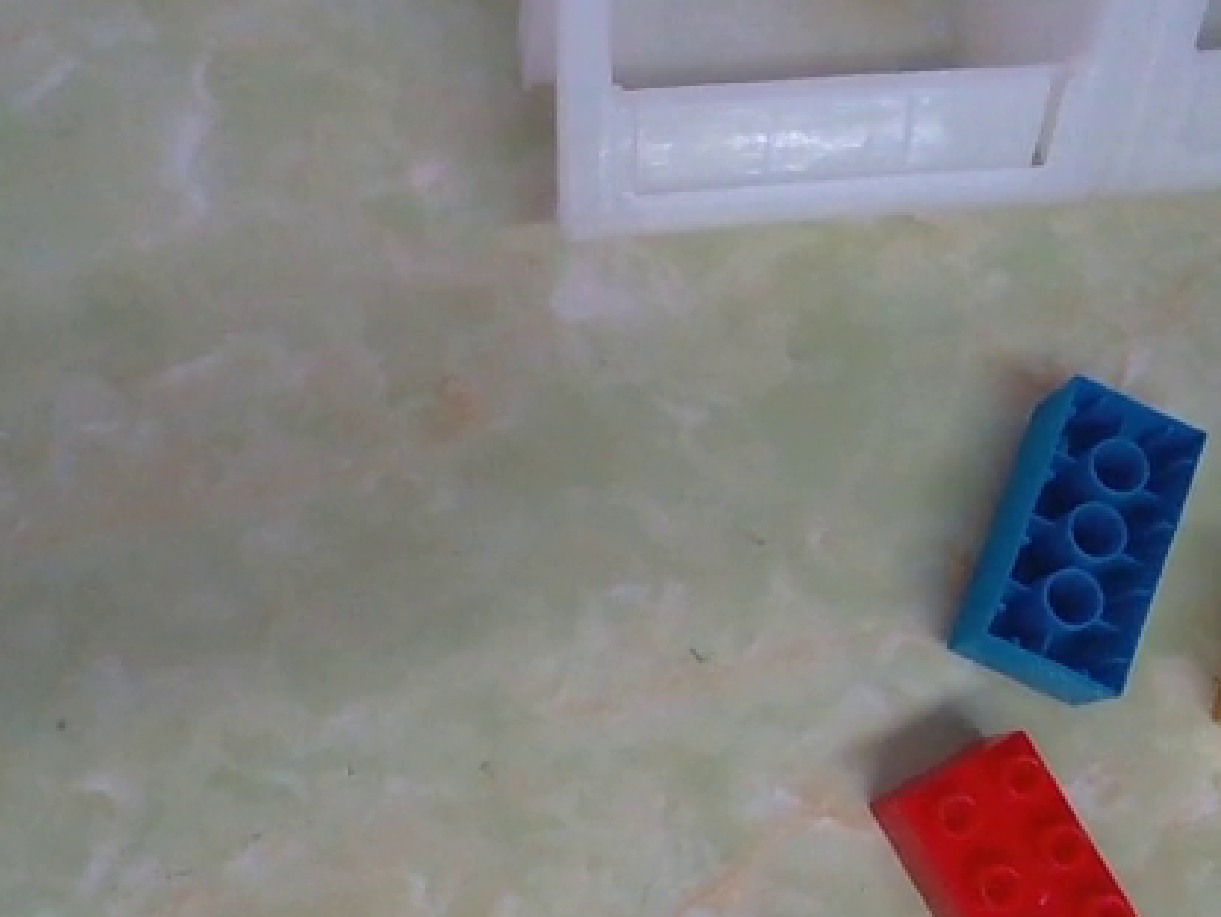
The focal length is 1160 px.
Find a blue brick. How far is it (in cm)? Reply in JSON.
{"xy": [1069, 567], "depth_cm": 24.4}
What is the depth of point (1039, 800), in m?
0.24
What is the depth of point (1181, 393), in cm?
27.9
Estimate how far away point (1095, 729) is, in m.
0.26
